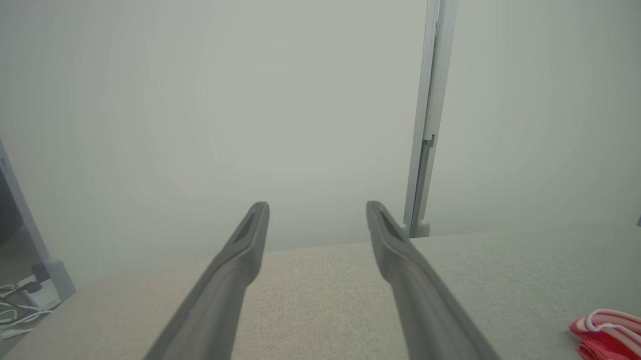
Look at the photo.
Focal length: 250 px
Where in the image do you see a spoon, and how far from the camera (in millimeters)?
Not in the image.
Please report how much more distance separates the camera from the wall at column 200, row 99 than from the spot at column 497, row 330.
296 mm.
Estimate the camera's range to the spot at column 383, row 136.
643 mm.
